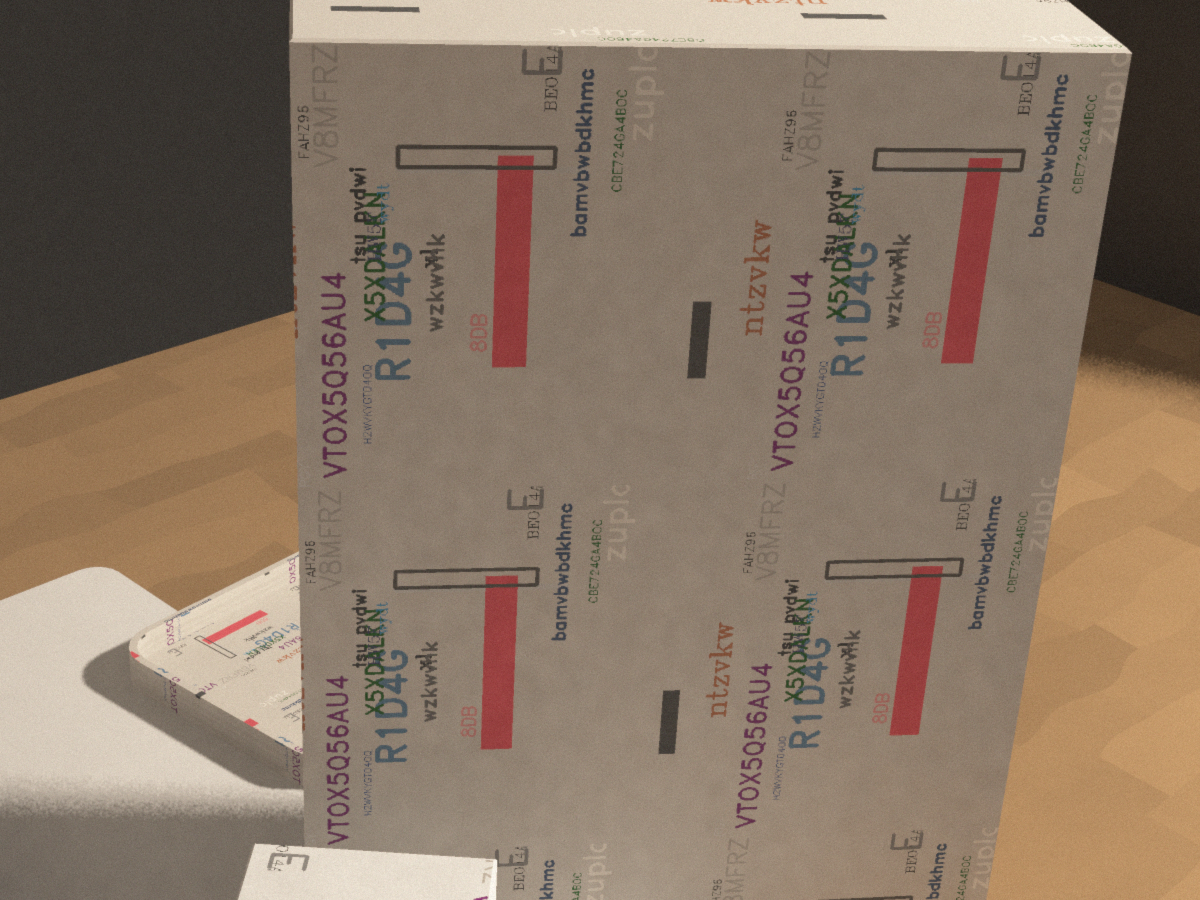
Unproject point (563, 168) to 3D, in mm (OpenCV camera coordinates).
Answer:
(-9, -67, 488)

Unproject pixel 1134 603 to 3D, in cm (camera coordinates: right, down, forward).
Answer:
(20.9, 6.0, 80.0)

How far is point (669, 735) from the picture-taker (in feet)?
1.865

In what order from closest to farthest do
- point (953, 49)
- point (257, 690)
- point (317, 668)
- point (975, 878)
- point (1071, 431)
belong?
point (953, 49), point (317, 668), point (975, 878), point (257, 690), point (1071, 431)

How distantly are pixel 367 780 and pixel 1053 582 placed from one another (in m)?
0.350

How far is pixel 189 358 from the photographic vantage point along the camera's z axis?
957 mm

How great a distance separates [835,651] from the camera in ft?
1.846

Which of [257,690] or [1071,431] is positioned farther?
[1071,431]

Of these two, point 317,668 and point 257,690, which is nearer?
point 317,668

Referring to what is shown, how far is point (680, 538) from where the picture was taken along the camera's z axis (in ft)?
1.771

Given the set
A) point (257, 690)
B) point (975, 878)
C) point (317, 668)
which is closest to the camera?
point (317, 668)

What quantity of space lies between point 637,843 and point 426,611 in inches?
3.94

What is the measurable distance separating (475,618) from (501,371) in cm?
7.2

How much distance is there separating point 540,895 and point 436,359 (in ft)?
0.567

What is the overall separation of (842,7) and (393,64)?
11.9 cm

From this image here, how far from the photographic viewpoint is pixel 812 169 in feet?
1.630

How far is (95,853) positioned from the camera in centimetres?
62.9

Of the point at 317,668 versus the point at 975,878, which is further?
the point at 975,878

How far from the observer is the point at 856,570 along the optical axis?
551 millimetres

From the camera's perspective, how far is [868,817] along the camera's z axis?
591 millimetres

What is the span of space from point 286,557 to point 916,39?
0.391 meters

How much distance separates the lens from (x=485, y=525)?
53.0cm

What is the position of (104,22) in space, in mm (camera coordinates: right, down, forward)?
(-925, -798, 3819)
